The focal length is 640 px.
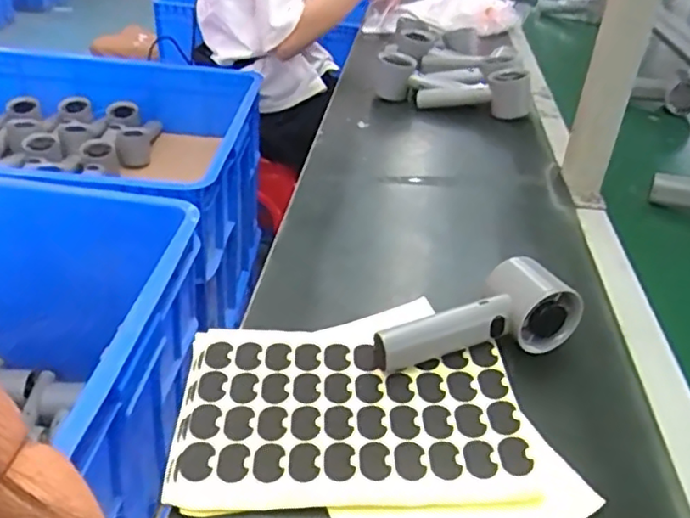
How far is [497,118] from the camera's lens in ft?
3.024

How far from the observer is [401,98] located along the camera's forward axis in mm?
1020

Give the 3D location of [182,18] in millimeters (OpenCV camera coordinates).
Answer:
(-411, -608, 1631)

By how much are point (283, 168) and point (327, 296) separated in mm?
889

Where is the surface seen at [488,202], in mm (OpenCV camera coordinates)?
(163, -64, 731)

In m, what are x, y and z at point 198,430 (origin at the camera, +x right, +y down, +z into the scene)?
(-0.097, 0.113, 0.425)

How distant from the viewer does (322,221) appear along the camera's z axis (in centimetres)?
67.7

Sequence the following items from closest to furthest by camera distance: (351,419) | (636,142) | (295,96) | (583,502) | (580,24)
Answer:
(583,502) < (351,419) < (636,142) < (295,96) < (580,24)

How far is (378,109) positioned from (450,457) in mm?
672

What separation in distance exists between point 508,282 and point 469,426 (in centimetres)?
12.7

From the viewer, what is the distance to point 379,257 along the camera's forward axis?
0.617 m

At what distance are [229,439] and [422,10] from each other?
123.5cm

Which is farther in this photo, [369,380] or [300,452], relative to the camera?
[369,380]

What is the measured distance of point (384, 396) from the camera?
0.450 meters

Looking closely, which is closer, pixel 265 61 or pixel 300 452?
pixel 300 452

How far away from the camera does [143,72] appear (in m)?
1.293

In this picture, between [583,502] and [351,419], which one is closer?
[583,502]

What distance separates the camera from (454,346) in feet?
1.584

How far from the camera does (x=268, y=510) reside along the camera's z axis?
37.9 centimetres

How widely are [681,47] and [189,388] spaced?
1495 mm

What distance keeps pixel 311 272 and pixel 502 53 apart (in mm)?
632

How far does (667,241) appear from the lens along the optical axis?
0.761m

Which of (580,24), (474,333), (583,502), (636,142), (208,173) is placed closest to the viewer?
(583,502)
